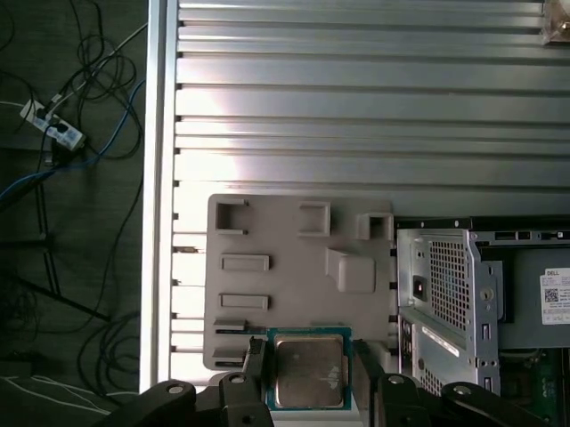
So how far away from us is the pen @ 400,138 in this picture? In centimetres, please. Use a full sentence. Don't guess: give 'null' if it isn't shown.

null

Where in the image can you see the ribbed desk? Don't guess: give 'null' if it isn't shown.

355,108

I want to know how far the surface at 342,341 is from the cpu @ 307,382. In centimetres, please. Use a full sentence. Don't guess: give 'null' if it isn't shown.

The cpu @ 307,382 lies at a distance from the surface at 342,341 of about 2.3 cm.

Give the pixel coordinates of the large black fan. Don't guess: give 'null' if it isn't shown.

null

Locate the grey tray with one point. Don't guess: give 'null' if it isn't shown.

295,237

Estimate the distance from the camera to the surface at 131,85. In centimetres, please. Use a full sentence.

From the viewpoint of this photo, the surface at 131,85 is 128.8 cm away.

